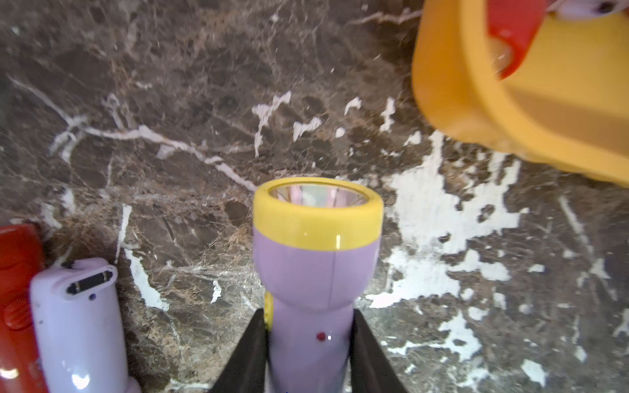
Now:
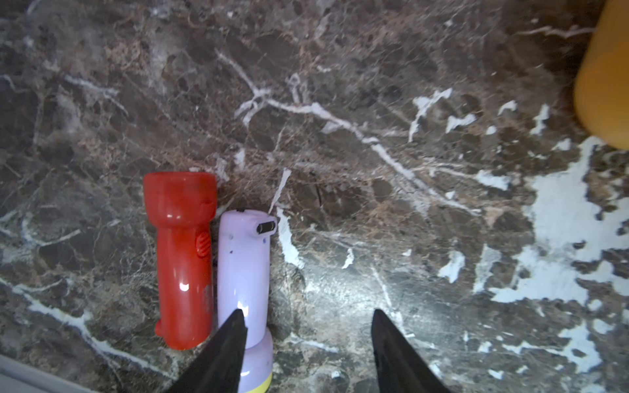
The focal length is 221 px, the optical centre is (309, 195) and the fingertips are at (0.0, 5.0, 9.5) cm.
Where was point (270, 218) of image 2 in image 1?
[101, 268]
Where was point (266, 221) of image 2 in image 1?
[89, 275]
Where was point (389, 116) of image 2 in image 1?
[229, 130]
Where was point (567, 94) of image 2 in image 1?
[410, 85]
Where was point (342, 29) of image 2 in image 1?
[156, 36]
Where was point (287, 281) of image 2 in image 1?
[154, 326]
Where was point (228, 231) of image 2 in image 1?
[35, 298]
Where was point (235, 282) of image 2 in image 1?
[61, 353]
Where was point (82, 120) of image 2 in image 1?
out of view
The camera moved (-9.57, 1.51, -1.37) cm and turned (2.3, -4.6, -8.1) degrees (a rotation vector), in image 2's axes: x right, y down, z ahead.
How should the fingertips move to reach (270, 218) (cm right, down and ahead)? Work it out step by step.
Same point in image 1: (101, 268)
Lens distortion: small
With the camera's turn undone = (101, 268) rotated by (-2.3, 4.6, 8.1) degrees = (122, 245)
Shift in x = 122 - 270 = -148 px
Pixels from centre = 122 - 309 = -187 px
Depth = (focal length * move right - pixels from centre * move ahead) / shift = (221 * (-9.57) - (-187) * (-1.37)) / (-148) = (-2114.97 - 256.19) / (-148) = -2371.16 / (-148) = 16.0 cm
Right of the camera = (x - centre x) * depth / focal length = (270 - 309) * 16.0 / 221 = -2.8 cm
Down from the camera = (y - centre y) * depth / focal length = (218 - 195) * 16.0 / 221 = 1.7 cm
From the fingertips = (right, down, depth) - fingertips = (-2.8, 1.7, 16.0) - (0.0, 5.0, 9.5) = (-2.8, -3.3, 6.5) cm
Would the fingertips close on that exact spot? no
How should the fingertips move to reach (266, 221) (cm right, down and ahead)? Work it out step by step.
Same point in image 1: (89, 275)
Lens distortion: small
With the camera's turn undone = (89, 275) rotated by (-2.3, 4.6, 8.1) degrees = (111, 250)
Shift in x = 111 - 266 = -155 px
Pixels from centre = 111 - 309 = -198 px
Depth = (focal length * move right - pixels from centre * move ahead) / shift = (221 * (-9.57) - (-198) * (-1.37)) / (-155) = (-2114.97 - 271.26) / (-155) = -2386.23 / (-155) = 15.4 cm
Right of the camera = (x - centre x) * depth / focal length = (266 - 309) * 15.4 / 221 = -3.0 cm
Down from the camera = (y - centre y) * depth / focal length = (221 - 195) * 15.4 / 221 = 1.8 cm
From the fingertips = (right, down, depth) - fingertips = (-3.0, 1.8, 15.4) - (0.0, 5.0, 9.5) = (-3.0, -3.2, 5.9) cm
Would the fingertips close on that exact spot? no
